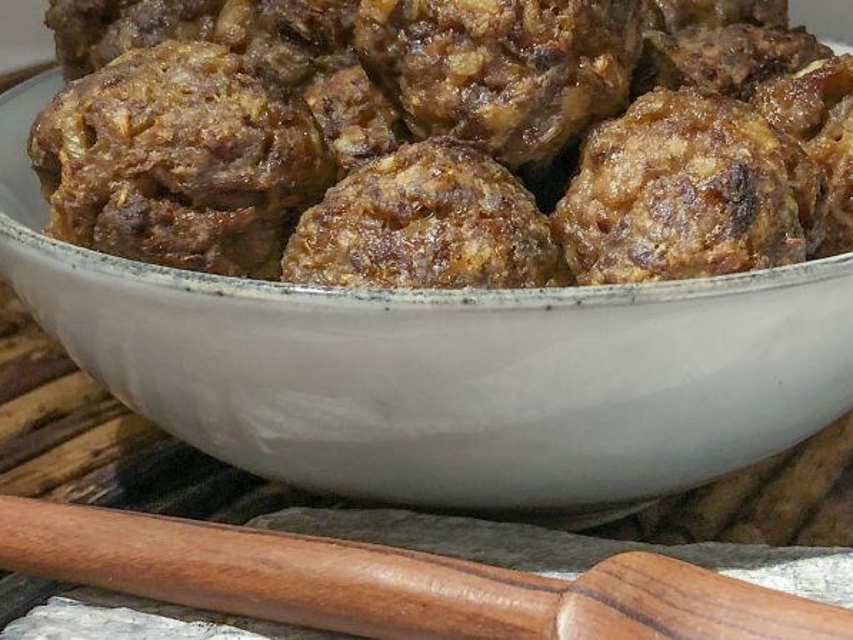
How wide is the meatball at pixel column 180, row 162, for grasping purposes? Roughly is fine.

About 5 centimeters.

